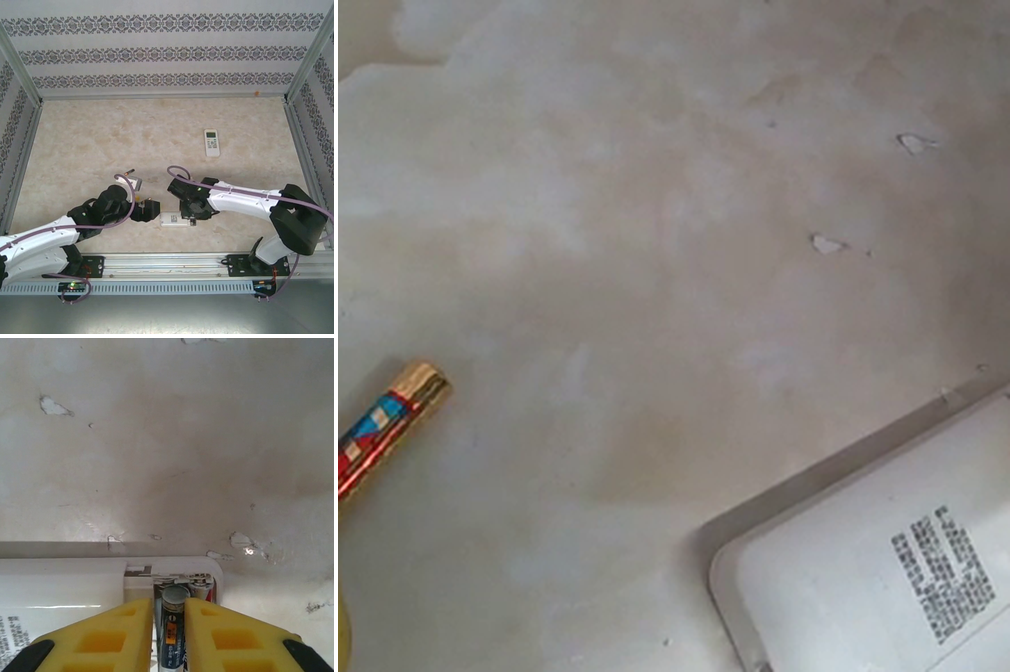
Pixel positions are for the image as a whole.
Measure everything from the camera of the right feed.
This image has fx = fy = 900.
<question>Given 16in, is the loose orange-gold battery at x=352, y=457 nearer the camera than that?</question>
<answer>Yes</answer>
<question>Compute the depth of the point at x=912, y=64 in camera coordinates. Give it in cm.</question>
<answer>27.2cm</answer>
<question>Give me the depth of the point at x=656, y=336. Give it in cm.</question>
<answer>21.0cm</answer>
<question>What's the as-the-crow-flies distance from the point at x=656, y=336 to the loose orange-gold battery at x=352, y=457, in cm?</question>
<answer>7.0cm</answer>
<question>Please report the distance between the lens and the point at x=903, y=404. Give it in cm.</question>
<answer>23.3cm</answer>
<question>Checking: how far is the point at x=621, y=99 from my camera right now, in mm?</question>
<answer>225mm</answer>
